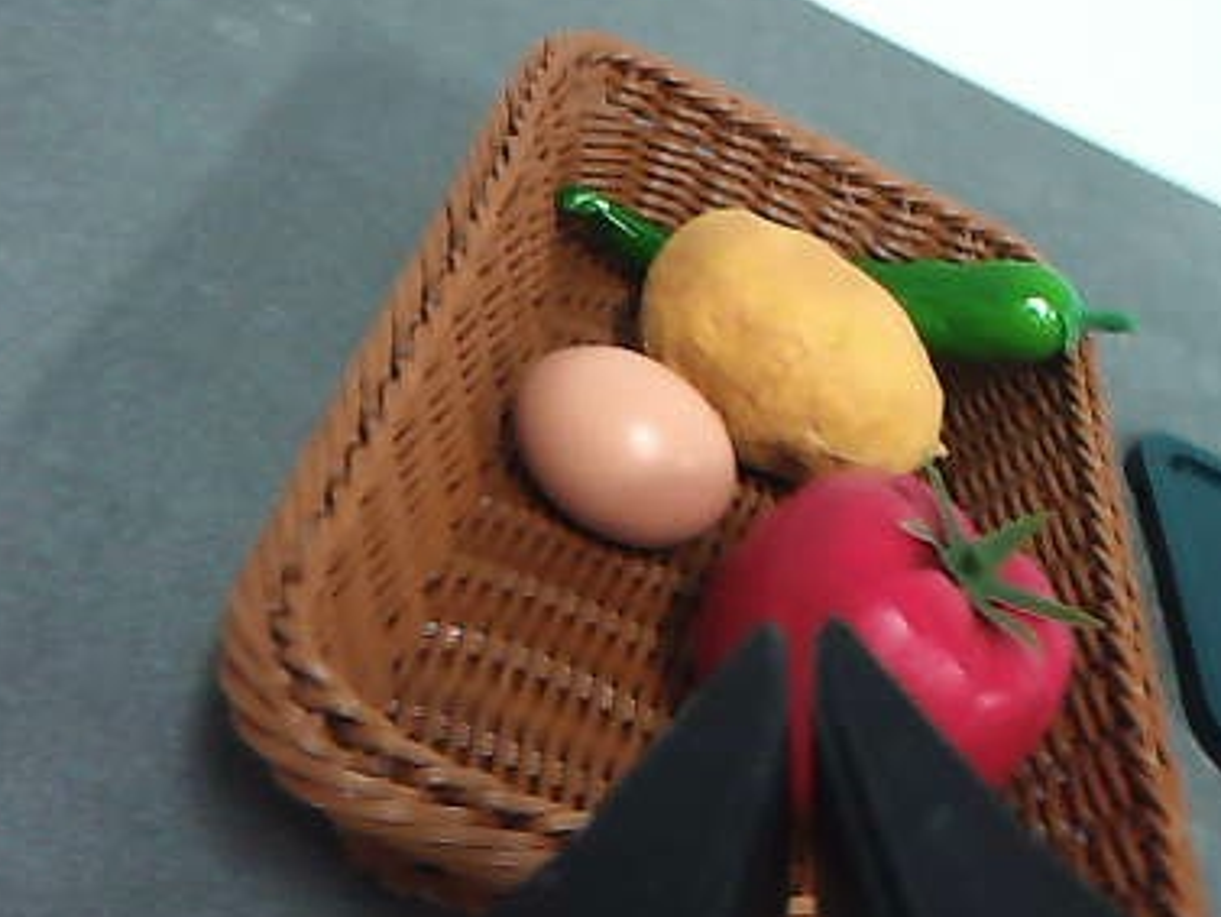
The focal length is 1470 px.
Determine whether the egg at column 623, row 442 is narrower than 4 cm. Write 1 for yes and 0 for no.
0
I'd like the distance from the camera to the egg at column 623, row 442.
34.8 cm
